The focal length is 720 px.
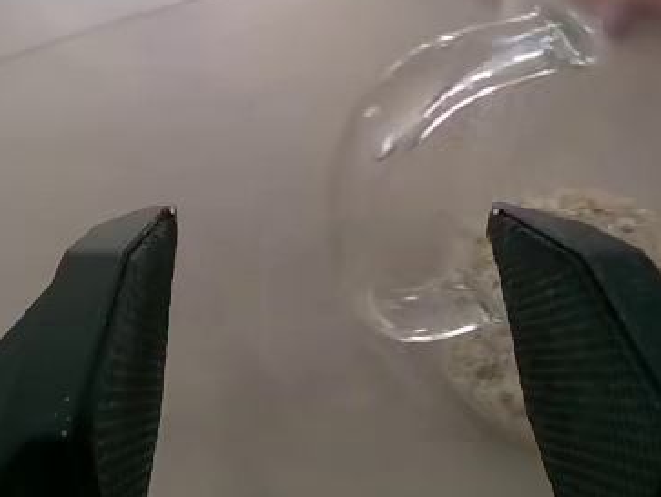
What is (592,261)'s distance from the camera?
0.079 metres

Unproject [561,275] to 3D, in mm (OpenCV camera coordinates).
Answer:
(26, 3, 83)

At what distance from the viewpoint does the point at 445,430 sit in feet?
0.493

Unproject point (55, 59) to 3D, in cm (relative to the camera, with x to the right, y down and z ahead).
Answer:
(-10.7, -7.4, 27.1)

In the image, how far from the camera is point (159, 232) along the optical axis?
89mm

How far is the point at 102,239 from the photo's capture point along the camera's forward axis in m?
0.082

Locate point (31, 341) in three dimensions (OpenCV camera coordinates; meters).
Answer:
(-0.027, 0.009, 0.066)

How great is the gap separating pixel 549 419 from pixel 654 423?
2.2cm

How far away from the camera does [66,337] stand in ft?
0.217

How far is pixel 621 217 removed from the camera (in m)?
0.183

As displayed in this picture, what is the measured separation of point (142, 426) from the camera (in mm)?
76

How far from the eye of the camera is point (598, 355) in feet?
0.243

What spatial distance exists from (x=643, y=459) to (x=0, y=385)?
0.056 m

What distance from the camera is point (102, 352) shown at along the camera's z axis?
65 millimetres

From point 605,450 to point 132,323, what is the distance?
0.048 metres
